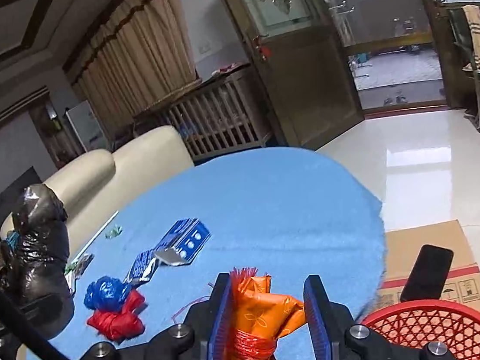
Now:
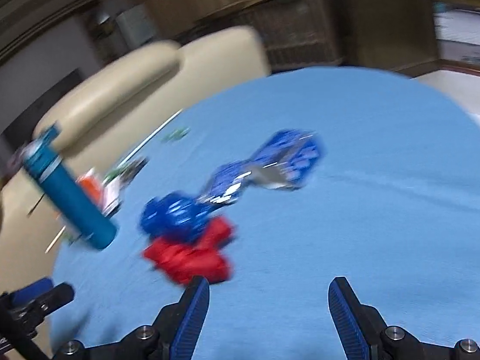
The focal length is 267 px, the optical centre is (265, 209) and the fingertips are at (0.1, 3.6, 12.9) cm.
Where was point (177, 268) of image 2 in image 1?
[107, 328]
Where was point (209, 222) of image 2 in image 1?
[129, 295]
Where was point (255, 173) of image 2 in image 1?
[160, 256]
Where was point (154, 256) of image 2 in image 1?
[93, 323]
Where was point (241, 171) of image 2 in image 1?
[152, 256]
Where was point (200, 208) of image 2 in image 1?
[124, 286]
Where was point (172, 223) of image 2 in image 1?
[103, 298]
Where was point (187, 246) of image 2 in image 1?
[114, 313]
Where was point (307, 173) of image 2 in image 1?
[196, 250]
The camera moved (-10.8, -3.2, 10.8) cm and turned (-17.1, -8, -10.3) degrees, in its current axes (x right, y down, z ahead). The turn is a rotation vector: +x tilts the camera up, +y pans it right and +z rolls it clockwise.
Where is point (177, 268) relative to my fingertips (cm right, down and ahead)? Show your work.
In image 1: (107, 328)
Lens distortion: too large to triangulate
Estimated depth ~ 27.1 cm
Right of the camera ~ -9.4 cm
Down from the camera ~ 6.3 cm
From the fingertips = (right, down, depth) - fingertips = (-9.4, 6.3, 27.1) - (0.1, 3.6, 12.9) = (-9.5, 2.7, 14.2) cm
Between the fingers? no
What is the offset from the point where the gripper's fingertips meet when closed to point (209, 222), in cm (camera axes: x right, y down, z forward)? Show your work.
In image 1: (129, 295)
Lens distortion: too large to triangulate
Estimated depth ~ 30.1 cm
Right of the camera = (x - centre x) * depth / focal length = (209 - 265) * 30.1 / 267 = -6.3 cm
Down from the camera = (y - centre y) * depth / focal length = (222 - 209) * 30.1 / 267 = 1.5 cm
From the fingertips = (right, down, depth) - fingertips = (-6.3, 1.5, 30.1) - (0.1, 3.6, 12.9) = (-6.4, -2.1, 17.2) cm
Between the fingers? no
